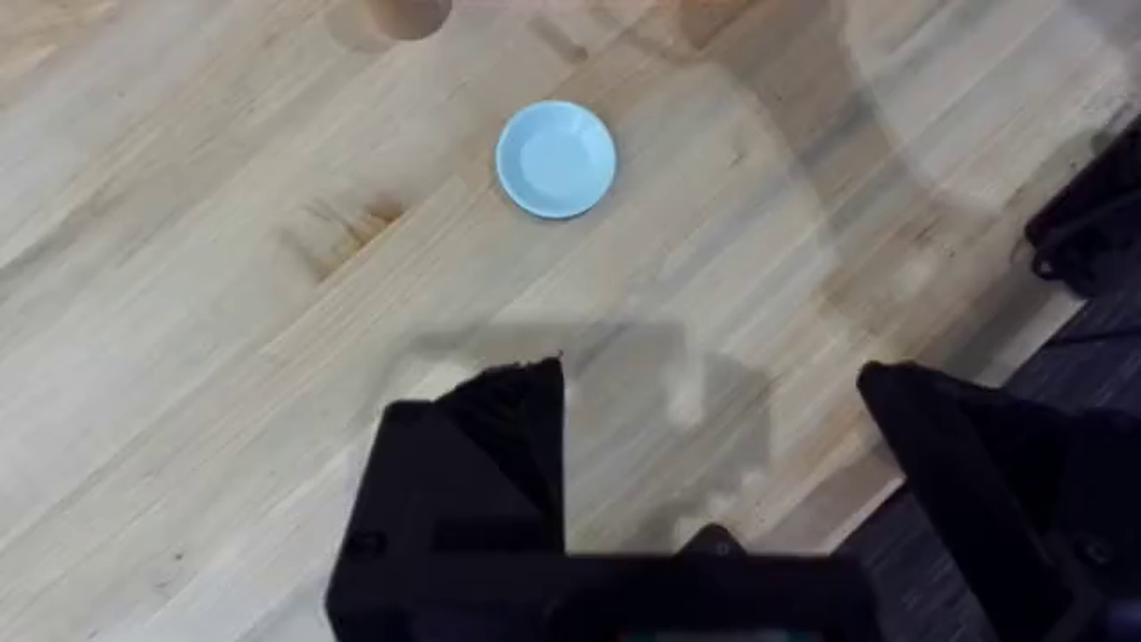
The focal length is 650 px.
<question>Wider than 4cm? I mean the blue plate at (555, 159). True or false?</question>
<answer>True.</answer>
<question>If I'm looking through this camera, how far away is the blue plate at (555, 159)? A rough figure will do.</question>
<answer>Its depth is about 17in.</answer>
